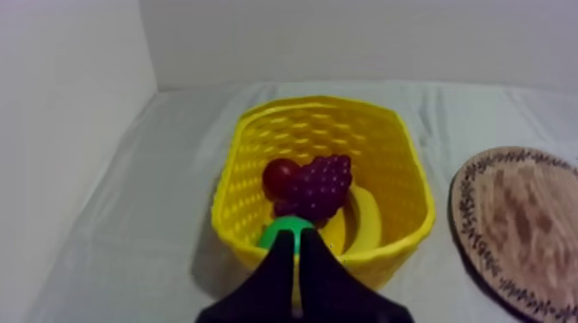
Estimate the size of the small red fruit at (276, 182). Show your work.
Physical size ≈ 4.9 cm
Opposite edges: (271, 195), (286, 159)
Size in pixels = √((286 - 271)² + (195 - 159)²) = 39 px
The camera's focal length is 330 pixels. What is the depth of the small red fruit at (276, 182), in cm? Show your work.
Depth = focal length × physical size / size in pixels = 330 × 4.9 / 39 = 41.5 cm
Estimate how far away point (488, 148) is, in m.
0.490
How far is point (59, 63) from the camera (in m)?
0.391
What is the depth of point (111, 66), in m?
0.537
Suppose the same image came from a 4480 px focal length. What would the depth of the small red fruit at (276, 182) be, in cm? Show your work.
Depth = focal length × physical size / size in pixels = 4480 × 4.9 / 39 = 562.9 cm
